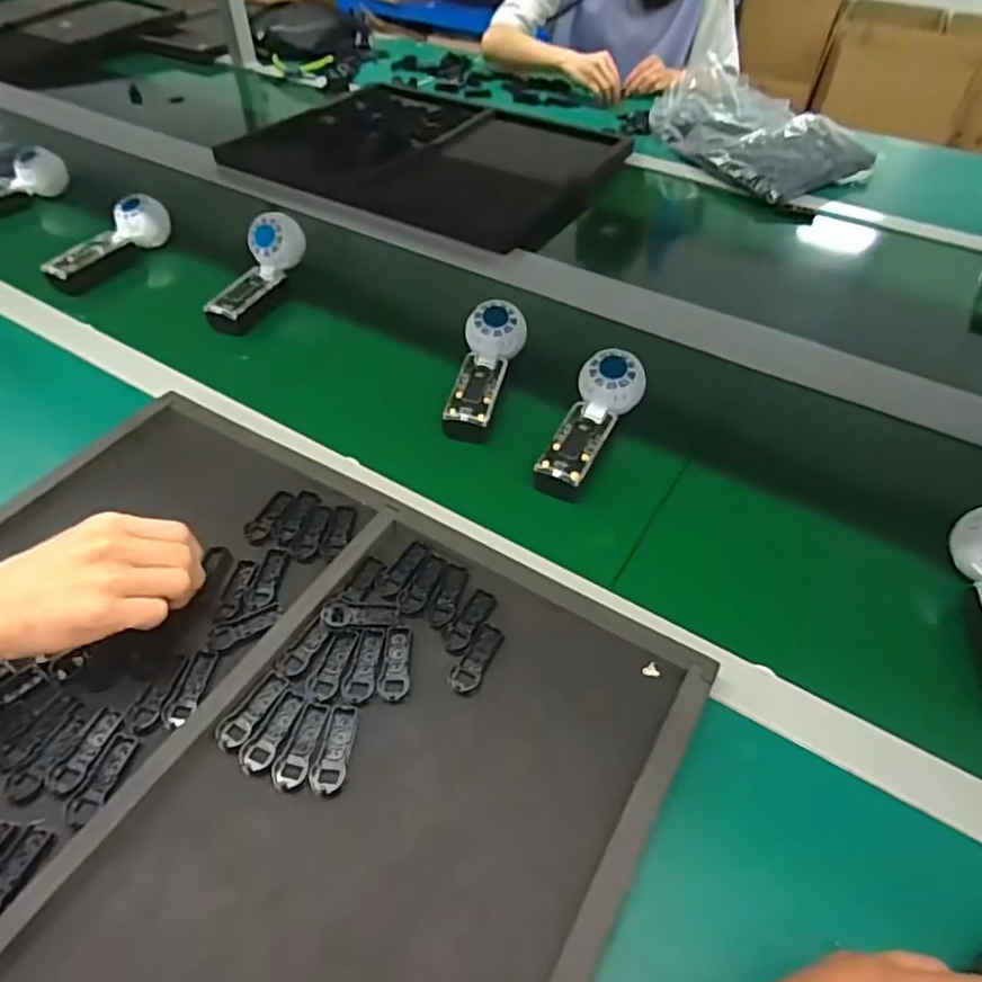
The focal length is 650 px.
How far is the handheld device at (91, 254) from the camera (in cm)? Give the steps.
Opposite edges: (62, 289), (163, 204)
True size ≈ 17.0 cm
Size in pixels = √((163 - 62)² + (289 - 204)²) = 132 px
Depth = focal length × true size / size in pixels = 650 × 17.0 / 132 = 83.7 cm
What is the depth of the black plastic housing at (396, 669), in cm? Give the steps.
Opposite edges: (395, 626), (392, 703)
True size ≈ 5.4 cm
Size in pixels = √((395 - 392)² + (703 - 626)²) = 77 px
Depth = focal length × true size / size in pixels = 650 × 5.4 / 77 = 45.6 cm
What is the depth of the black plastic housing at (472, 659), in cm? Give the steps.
Opposite edges: (495, 627), (456, 693)
True size ≈ 5.4 cm
Size in pixels = √((495 - 456)² + (693 - 627)²) = 77 px
Depth = focal length × true size / size in pixels = 650 × 5.4 / 77 = 45.6 cm
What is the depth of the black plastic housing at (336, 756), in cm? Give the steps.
Opposite edges: (350, 706), (320, 796)
True size ≈ 6.1 cm
Size in pixels = √((350 - 320)² + (796 - 706)²) = 95 px
Depth = focal length × true size / size in pixels = 650 × 6.1 / 95 = 41.7 cm
